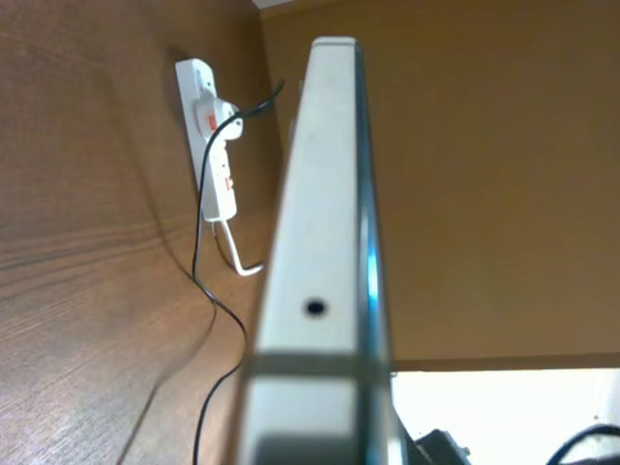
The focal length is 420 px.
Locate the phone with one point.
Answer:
(318, 194)

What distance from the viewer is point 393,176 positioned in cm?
91.0

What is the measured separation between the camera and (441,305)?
92.5cm

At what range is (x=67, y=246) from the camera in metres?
0.342

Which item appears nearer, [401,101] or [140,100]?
[140,100]

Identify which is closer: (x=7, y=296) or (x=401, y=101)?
(x=7, y=296)

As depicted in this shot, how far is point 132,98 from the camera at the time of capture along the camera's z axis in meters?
0.446

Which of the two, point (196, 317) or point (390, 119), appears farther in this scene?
point (390, 119)

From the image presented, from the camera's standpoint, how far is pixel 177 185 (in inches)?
19.92

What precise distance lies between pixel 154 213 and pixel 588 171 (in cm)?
82.4

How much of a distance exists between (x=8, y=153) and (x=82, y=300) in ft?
0.395

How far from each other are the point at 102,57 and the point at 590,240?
90.9 cm

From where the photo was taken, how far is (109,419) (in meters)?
0.356

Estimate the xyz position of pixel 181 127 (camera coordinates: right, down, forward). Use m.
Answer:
(-0.159, -0.131, 0.535)

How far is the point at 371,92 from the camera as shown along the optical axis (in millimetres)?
901

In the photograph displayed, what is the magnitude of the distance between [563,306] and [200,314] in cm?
76.4

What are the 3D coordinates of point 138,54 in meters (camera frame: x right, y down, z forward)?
(-0.186, -0.194, 0.470)

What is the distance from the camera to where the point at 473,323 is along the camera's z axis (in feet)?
2.999
